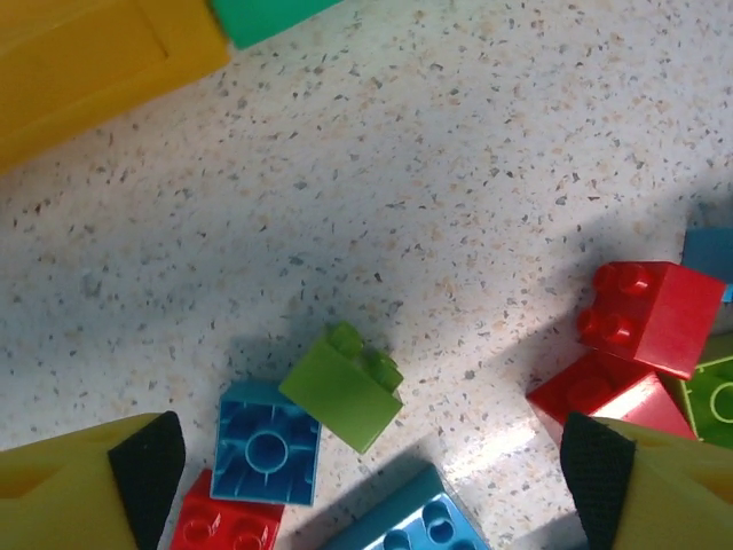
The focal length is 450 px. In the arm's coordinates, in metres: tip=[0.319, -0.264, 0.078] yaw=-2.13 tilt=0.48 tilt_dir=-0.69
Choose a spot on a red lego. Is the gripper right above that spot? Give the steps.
Red lego: pixel (212, 524)
Going straight down, the gripper lands at: (365, 393)
Offset right in the image ≈ -0.047 m
Offset up in the image ≈ -0.044 m
Image right, in the arm's axes = (cos(yaw), sin(yaw)) = (cos(-2.13), sin(-2.13)) = (-0.531, -0.848)
Image up, in the arm's axes = (-sin(yaw), cos(yaw)) = (0.848, -0.531)
Move = offset right * image right + offset up * image up = -0.047 * (-0.531, -0.848) + (-0.044) * (0.848, -0.531) = (-0.012, 0.063) m
Target = tip + move = (0.319, -0.264) + (-0.012, 0.063) = (0.307, -0.201) m
Distance to move = sqrt((-0.012)^2 + 0.063^2) = 0.064 m
Lined up (within 0.02 m)? 0.064 >= 0.02, so no
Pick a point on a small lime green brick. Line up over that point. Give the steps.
Small lime green brick: pixel (345, 383)
Going straight down, the gripper lands at: (365, 393)
Offset right in the image ≈ -0.006 m
Offset up in the image ≈ 0.003 m
Image right, in the arm's axes = (cos(yaw), sin(yaw)) = (cos(-2.13), sin(-2.13)) = (-0.531, -0.848)
Image up, in the arm's axes = (-sin(yaw), cos(yaw)) = (0.848, -0.531)
Move = offset right * image right + offset up * image up = -0.006 * (-0.531, -0.848) + 0.003 * (0.848, -0.531) = (0.006, 0.003) m
Target = tip + move = (0.319, -0.264) + (0.006, 0.003) = (0.325, -0.261) m
Distance to move = sqrt(0.006^2 + 0.003^2) = 0.007 m
Lined up already (within 0.02 m)? 0.007 < 0.02, so yes
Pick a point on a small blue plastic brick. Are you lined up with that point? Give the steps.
Small blue plastic brick: pixel (268, 438)
Going straight down, the gripper lands at: (365, 393)
Offset right in the image ≈ -0.030 m
Offset up in the image ≈ -0.018 m
Image right, in the arm's axes = (cos(yaw), sin(yaw)) = (cos(-2.13), sin(-2.13)) = (-0.531, -0.848)
Image up, in the arm's axes = (-sin(yaw), cos(yaw)) = (0.848, -0.531)
Move = offset right * image right + offset up * image up = -0.030 * (-0.531, -0.848) + (-0.018) * (0.848, -0.531) = (0.001, 0.035) m
Target = tip + move = (0.319, -0.264) + (0.001, 0.035) = (0.320, -0.229) m
Distance to move = sqrt(0.001^2 + 0.035^2) = 0.035 m
Lined up (within 0.02 m)? 0.035 >= 0.02, so no
